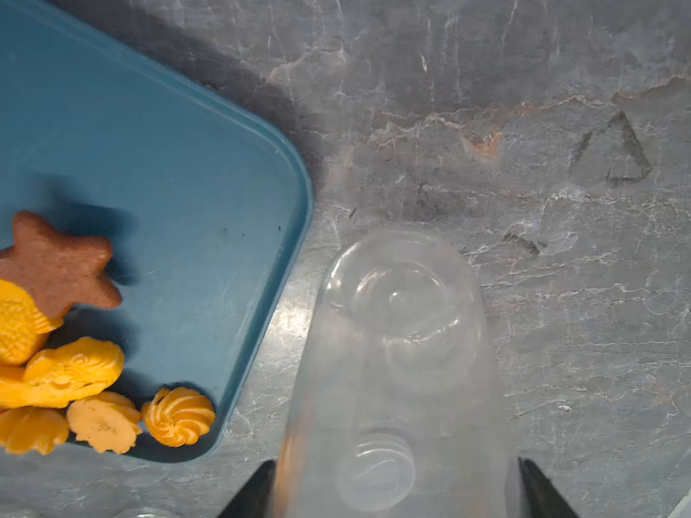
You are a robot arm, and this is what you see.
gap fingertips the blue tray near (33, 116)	8.1 in
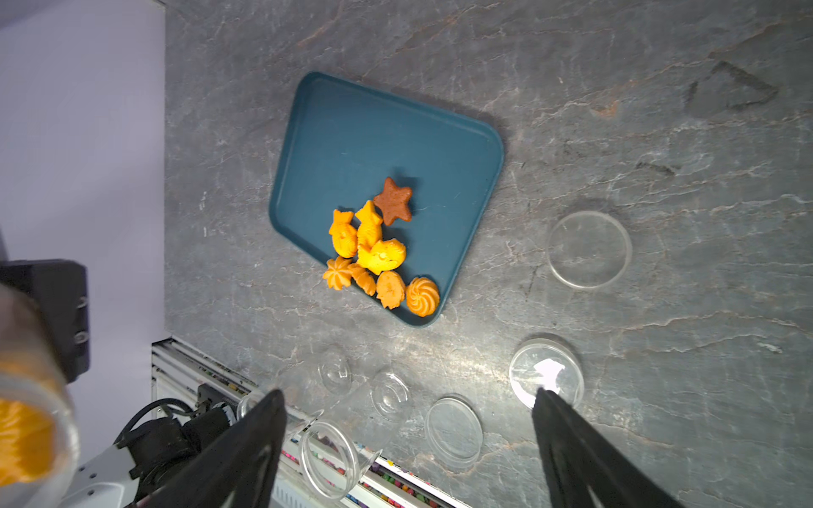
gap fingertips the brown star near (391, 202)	9.9 in
